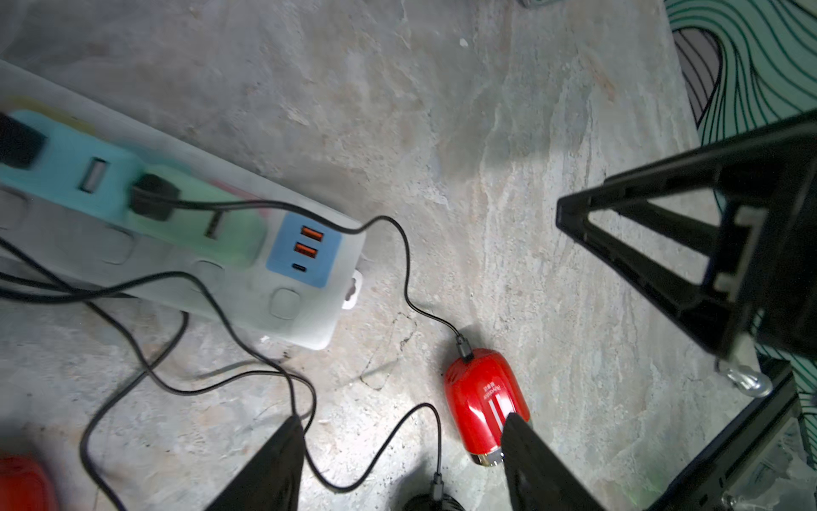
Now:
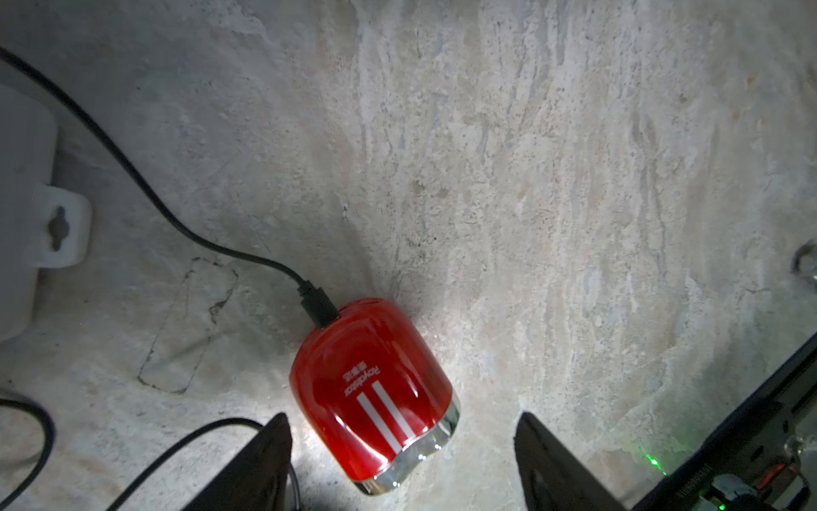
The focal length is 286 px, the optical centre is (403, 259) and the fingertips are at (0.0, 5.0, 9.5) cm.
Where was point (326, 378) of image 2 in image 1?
[473, 388]
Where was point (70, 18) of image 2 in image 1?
[370, 191]
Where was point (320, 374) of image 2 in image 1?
[468, 386]
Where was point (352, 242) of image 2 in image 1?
[473, 314]
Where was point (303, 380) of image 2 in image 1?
[456, 389]
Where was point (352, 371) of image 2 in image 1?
[487, 386]
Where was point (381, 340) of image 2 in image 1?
[500, 371]
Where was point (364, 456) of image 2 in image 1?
[485, 439]
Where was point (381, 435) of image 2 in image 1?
[497, 428]
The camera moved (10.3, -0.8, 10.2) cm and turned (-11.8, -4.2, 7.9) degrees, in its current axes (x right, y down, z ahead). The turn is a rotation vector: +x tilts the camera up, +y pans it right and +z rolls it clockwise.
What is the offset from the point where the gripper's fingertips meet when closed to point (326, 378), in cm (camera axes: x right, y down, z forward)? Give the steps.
Same point in image 1: (473, 388)
Lens distortion: small
Corrected for the turn = (473, 388) rotated by (11.8, 4.2, -7.9) degrees = (503, 313)
Shift in x = 503 - 326 = 177 px
Pixels from centre = 503 - 403 = 100 px
Depth = (focal length * move right - pixels from centre * move ahead) / shift = (286 * 10.3 - 100 * 10.2) / 177 = (2945.8 - 1020) / 177 = 1925.8 / 177 = 10.9 cm
Right of the camera ≈ -2.9 cm
Down from the camera ≈ 4.2 cm
From the fingertips = (right, down, depth) - fingertips = (-2.9, 4.2, 10.9) - (0.0, 5.0, 9.5) = (-2.9, -0.8, 1.4) cm
If I closed now, would that point be between the fingertips? no
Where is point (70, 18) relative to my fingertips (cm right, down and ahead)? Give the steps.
Same point in image 1: (370, 191)
Lens distortion: small
Corrected for the turn = (370, 191) rotated by (11.8, 4.2, -7.9) degrees = (376, 130)
Shift in x = 376 - 70 = 306 px
Pixels from centre = 376 - 403 = -27 px
Depth = (focal length * move right - pixels from centre * move ahead) / shift = (286 * 10.3 - (-27) * 10.2) / 306 = (2945.8 - (-275.4)) / 306 = 3221.2 / 306 = 10.5 cm
Right of the camera ≈ -12.3 cm
Down from the camera ≈ -8.3 cm
From the fingertips = (right, down, depth) - fingertips = (-12.3, -8.3, 10.5) - (0.0, 5.0, 9.5) = (-12.3, -13.3, 1.0) cm
If I closed now, would that point be between the fingertips? no
